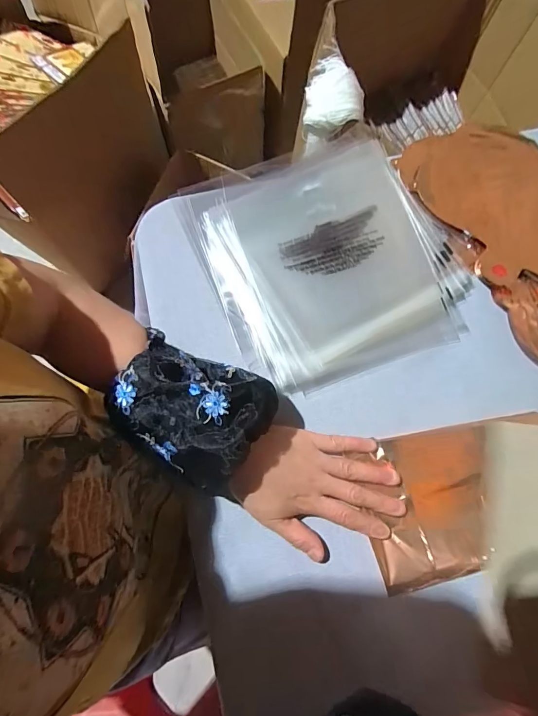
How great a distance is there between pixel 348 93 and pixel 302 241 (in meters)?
0.402

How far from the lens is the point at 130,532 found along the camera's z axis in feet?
1.038

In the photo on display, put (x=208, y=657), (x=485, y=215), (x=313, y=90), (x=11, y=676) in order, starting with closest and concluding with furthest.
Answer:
1. (x=11, y=676)
2. (x=485, y=215)
3. (x=313, y=90)
4. (x=208, y=657)

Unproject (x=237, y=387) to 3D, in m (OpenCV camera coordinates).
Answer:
(-0.027, 0.026, 0.325)

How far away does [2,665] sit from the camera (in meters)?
0.182

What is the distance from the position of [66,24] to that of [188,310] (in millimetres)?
973

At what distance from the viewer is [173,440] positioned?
1.009ft

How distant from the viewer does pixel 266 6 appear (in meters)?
1.003

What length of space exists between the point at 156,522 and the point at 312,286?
0.300 metres

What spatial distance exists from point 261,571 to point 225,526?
2.07 inches

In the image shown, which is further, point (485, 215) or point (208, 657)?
point (208, 657)

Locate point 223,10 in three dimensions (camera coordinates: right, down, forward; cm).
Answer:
(-12.6, -95.5, 104.3)

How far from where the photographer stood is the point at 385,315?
413 mm

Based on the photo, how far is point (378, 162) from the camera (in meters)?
0.433

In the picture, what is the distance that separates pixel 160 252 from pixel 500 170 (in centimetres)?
41.7

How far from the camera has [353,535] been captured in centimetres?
36.8

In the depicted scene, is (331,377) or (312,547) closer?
(312,547)

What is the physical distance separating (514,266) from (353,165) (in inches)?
8.46

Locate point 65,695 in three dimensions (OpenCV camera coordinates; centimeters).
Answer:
(-11.1, 18.4, 20.8)

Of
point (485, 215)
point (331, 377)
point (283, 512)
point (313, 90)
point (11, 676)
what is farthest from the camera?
point (313, 90)

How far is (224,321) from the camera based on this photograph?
16.35 inches

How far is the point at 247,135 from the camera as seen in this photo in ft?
3.673

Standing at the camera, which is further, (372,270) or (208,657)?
(208,657)
